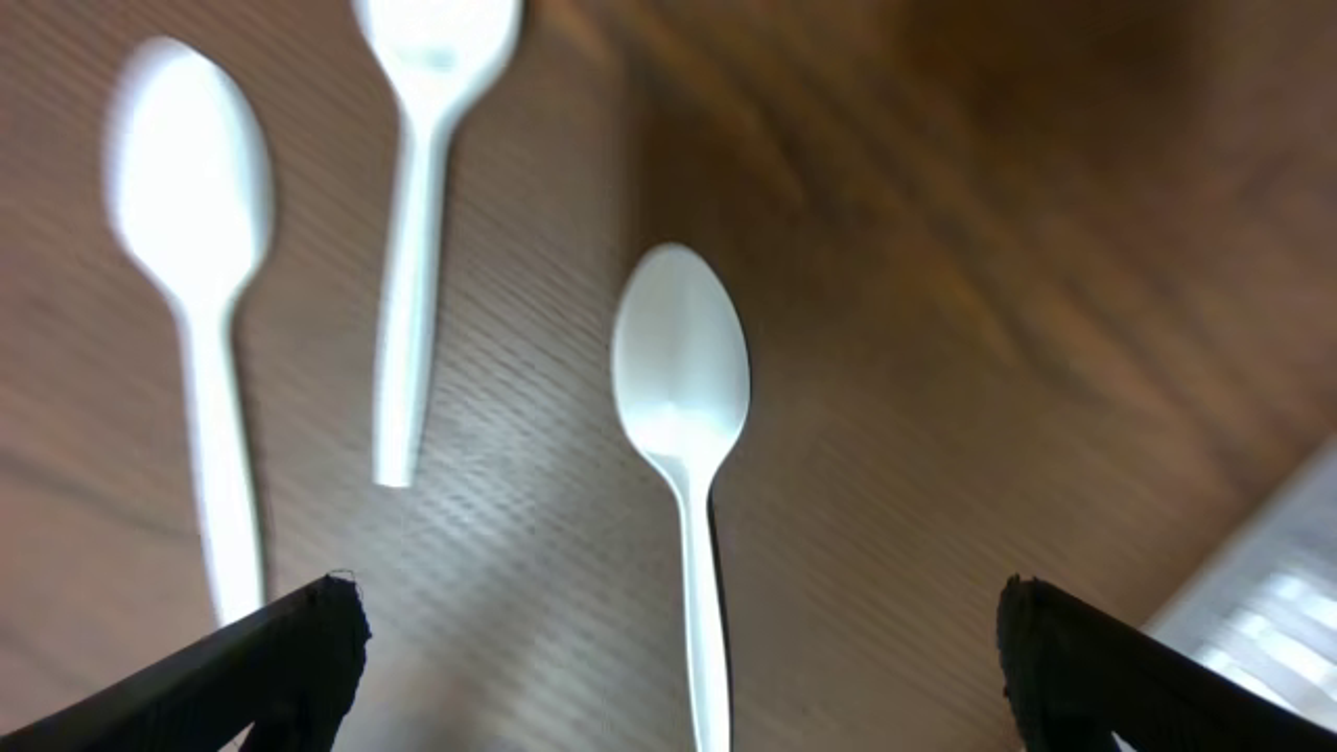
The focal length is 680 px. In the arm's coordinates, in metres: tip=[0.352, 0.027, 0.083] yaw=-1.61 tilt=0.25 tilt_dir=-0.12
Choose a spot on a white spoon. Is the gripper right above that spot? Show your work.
White spoon: at (679, 347)
Going straight down, the gripper lands at: (663, 429)
Gap right in the image ≈ 0.005 m
Gap up in the image ≈ 0.023 m
Image right, in the arm's axes = (cos(yaw), sin(yaw)) = (cos(-1.61), sin(-1.61)) = (-0.039, -0.999)
Image up, in the arm's axes = (-sin(yaw), cos(yaw)) = (0.999, -0.039)
Move = gap right * image right + gap up * image up = 0.005 * (-0.039, -0.999) + 0.023 * (0.999, -0.039) = (0.023, -0.006) m
Goal = tip + move = (0.352, 0.027) + (0.023, -0.006) = (0.375, 0.021) m
Length of the move = sqrt(0.023^2 + (-0.006)^2) = 0.024 m
Lined up (within 0.02 m)? 0.024 >= 0.02, so no
